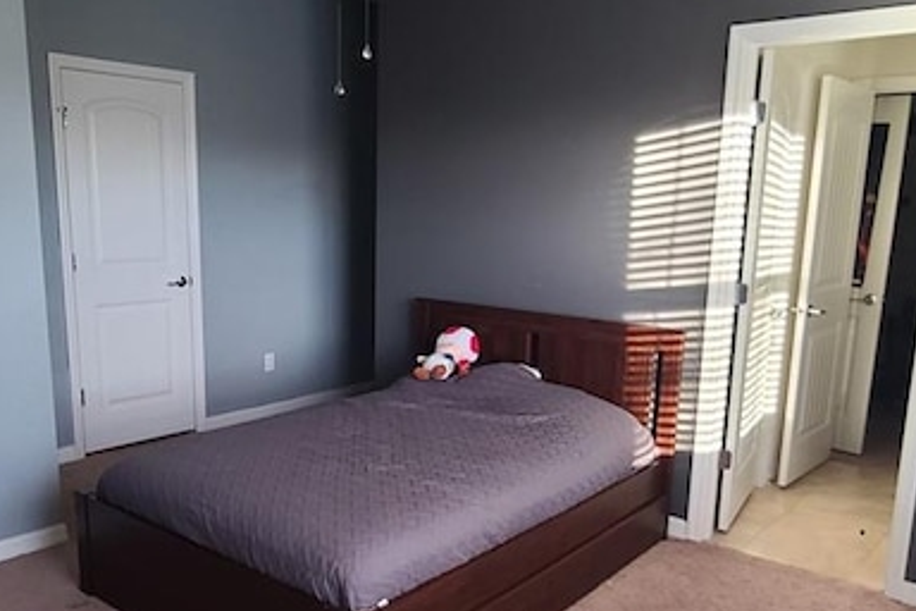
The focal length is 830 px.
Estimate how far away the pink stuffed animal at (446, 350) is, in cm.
389.5
